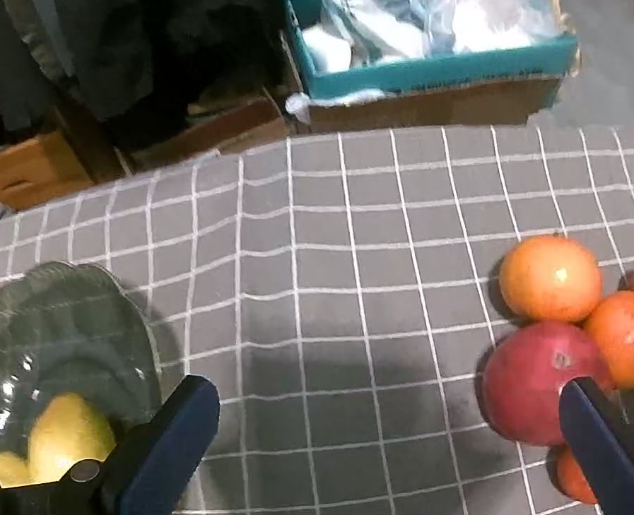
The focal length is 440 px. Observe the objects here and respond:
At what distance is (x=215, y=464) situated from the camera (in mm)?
222

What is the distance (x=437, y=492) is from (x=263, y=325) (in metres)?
0.142

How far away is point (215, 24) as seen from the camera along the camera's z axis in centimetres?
53.2

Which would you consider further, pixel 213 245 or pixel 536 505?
pixel 213 245

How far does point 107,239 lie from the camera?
0.328 metres

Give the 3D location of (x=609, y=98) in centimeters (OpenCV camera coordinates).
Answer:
(73.9, -42.0, 87.7)

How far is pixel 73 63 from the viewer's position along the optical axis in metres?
0.449

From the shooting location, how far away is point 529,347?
0.201m

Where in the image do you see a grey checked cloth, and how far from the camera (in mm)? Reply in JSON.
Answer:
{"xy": [355, 239], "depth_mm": 296}

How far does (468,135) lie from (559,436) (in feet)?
0.763

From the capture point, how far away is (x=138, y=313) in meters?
0.246

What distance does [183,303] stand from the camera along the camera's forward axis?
0.956ft

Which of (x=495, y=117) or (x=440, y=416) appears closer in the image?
(x=440, y=416)

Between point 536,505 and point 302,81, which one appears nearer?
point 536,505

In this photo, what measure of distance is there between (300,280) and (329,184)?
82 mm

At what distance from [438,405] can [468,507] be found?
0.212 ft

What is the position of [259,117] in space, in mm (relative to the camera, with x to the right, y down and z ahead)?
(-103, -236, 709)

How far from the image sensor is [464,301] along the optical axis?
0.894 ft

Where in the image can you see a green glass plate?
(58,324)
